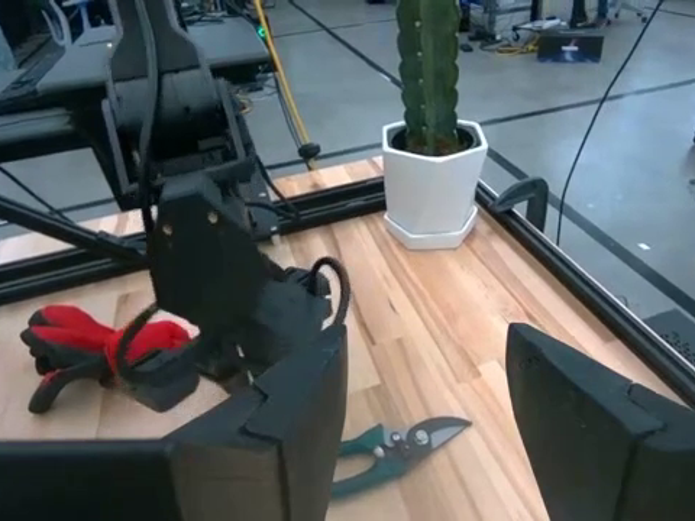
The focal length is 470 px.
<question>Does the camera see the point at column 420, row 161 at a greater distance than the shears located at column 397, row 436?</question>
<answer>yes</answer>
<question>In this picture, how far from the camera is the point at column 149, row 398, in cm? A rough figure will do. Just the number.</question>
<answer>32</answer>
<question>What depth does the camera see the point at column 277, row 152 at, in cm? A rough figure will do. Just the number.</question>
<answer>310</answer>
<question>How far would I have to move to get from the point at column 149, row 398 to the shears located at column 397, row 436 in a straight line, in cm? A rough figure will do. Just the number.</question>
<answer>21</answer>
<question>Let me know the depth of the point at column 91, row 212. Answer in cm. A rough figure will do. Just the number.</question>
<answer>264</answer>
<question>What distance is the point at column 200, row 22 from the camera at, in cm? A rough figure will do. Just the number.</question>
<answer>132</answer>
